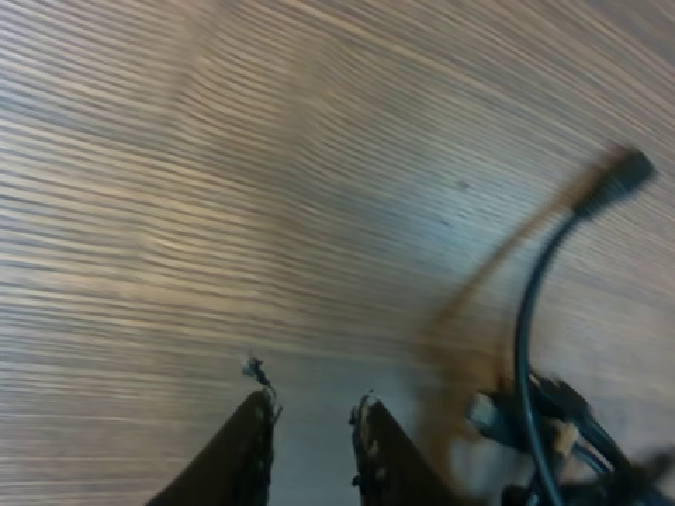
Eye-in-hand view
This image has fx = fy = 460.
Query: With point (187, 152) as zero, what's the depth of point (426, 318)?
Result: About 5.5 centimetres.
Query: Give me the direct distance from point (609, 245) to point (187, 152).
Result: Just about 19.4 centimetres.
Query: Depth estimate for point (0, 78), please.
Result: Somewhere near 10.6 centimetres.
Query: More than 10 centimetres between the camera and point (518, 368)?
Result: yes
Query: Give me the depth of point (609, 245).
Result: About 21.8 centimetres from the camera.
